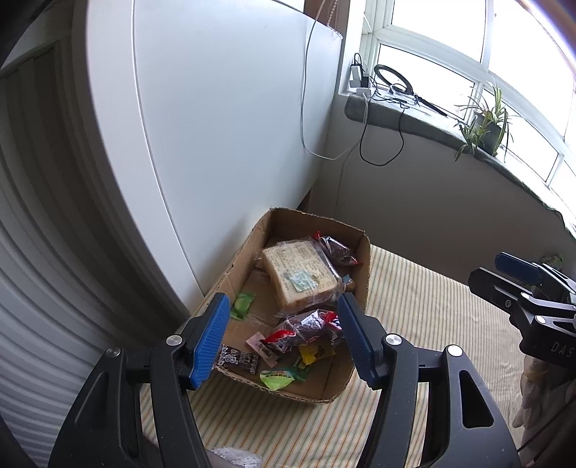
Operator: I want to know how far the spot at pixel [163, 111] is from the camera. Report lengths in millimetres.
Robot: Approximately 135 millimetres.
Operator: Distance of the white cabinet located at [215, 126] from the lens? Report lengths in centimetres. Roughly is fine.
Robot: Maybe 20 centimetres.
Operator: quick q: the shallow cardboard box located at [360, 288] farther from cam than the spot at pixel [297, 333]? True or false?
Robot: true
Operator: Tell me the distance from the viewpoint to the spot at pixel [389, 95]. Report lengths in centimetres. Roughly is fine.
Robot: Estimated at 74 centimetres.
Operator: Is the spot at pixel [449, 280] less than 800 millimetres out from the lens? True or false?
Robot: true
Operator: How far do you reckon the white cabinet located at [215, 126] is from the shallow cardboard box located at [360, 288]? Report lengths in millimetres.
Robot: Around 266 millimetres, point to point.
